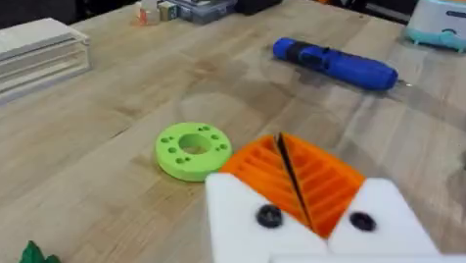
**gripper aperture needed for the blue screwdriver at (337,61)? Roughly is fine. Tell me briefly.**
Somewhere near 5 cm.

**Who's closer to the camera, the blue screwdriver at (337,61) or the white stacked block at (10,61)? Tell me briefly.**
The nearer one is the white stacked block.

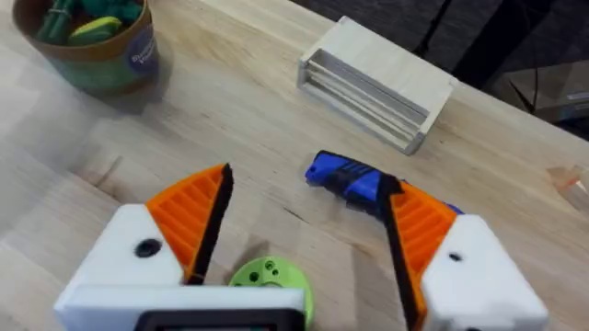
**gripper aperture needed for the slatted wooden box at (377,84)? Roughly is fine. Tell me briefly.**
Somewhere near 12 cm.

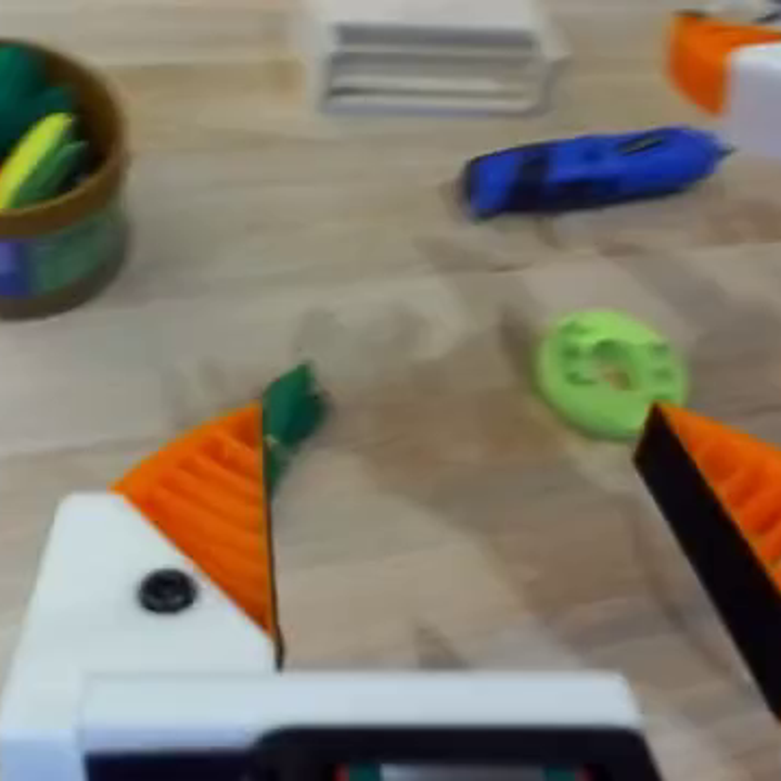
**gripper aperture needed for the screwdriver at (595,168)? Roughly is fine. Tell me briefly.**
Somewhere near 5 cm.

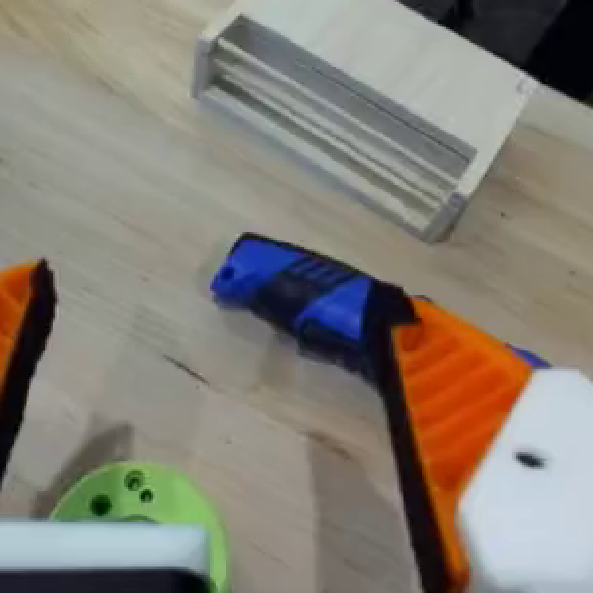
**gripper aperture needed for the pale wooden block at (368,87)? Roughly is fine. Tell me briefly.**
Somewhere near 12 cm.

